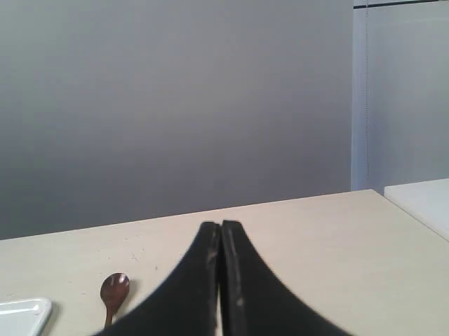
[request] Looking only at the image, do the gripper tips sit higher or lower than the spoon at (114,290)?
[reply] higher
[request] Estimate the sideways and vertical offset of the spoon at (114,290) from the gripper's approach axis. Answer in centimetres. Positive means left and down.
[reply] [14.5, 27.0]
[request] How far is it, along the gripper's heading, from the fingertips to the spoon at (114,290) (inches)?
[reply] 11.0
